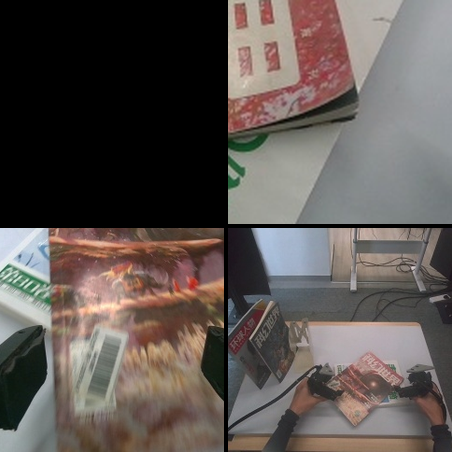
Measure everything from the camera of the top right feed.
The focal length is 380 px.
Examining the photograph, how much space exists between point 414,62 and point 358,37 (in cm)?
3.0

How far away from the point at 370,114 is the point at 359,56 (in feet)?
0.077

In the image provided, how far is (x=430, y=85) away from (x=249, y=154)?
0.069m

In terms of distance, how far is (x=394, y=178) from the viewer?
121mm

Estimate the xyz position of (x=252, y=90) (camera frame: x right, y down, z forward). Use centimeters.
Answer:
(-2.1, -0.5, 8.9)

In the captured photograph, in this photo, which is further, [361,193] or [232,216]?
[361,193]

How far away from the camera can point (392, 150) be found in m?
0.124

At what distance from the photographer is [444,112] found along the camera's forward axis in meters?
0.130

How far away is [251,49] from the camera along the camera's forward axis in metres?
0.103

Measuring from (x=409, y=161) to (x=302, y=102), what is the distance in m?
0.043

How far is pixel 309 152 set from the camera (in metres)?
0.098

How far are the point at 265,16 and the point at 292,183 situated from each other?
0.049m

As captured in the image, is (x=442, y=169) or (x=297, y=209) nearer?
(x=297, y=209)

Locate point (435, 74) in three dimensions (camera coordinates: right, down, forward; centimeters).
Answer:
(3.3, -1.3, 13.5)

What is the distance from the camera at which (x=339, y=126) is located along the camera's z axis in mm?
101

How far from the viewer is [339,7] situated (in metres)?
0.117

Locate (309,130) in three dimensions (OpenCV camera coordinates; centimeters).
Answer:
(-0.8, 0.5, 10.0)

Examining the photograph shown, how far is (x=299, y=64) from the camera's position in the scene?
10.3 centimetres

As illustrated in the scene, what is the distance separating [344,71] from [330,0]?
24 mm

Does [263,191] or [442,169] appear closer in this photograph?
[263,191]

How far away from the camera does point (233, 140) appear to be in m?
0.097
